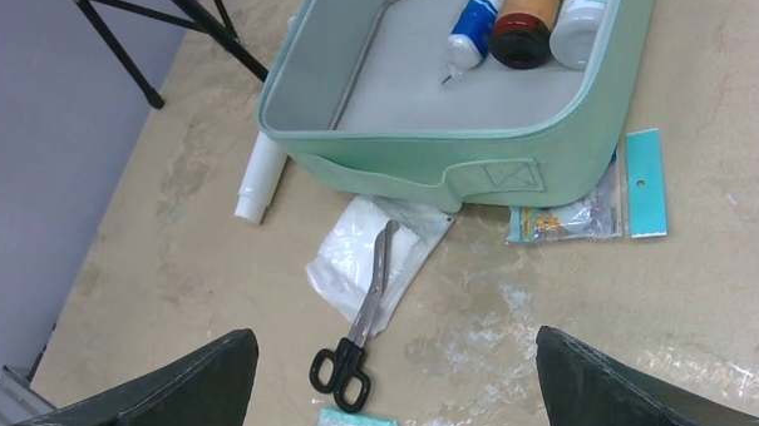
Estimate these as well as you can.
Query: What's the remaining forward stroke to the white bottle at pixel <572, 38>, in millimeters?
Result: About 246 mm
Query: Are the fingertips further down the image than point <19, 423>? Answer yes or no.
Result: No
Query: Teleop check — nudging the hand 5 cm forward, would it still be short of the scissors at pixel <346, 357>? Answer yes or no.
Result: Yes
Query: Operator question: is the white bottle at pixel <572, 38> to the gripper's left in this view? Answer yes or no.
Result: No
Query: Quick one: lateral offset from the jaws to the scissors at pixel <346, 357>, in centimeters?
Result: Left 4 cm
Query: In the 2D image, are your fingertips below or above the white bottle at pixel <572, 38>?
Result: Below
